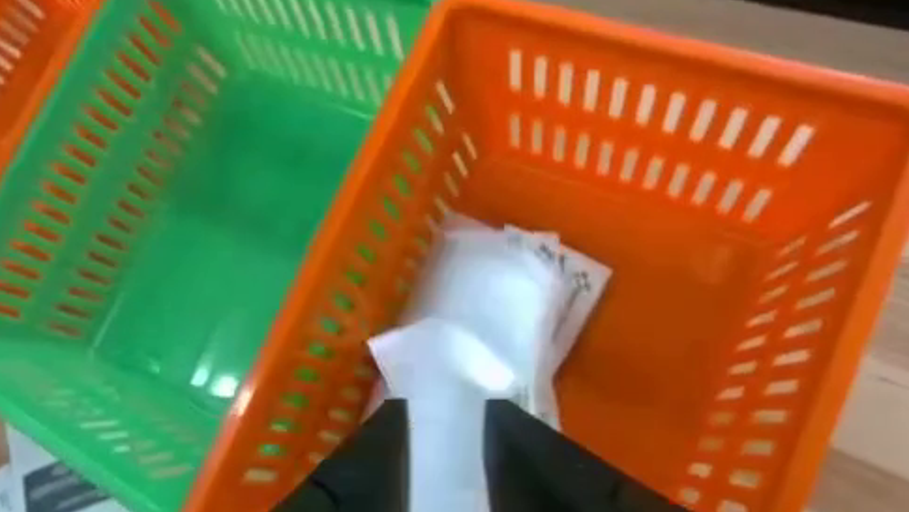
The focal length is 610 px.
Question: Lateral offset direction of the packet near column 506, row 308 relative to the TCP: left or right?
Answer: The packet near column 506, row 308? right.

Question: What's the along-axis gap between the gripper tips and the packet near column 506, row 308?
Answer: Something like 57 millimeters.

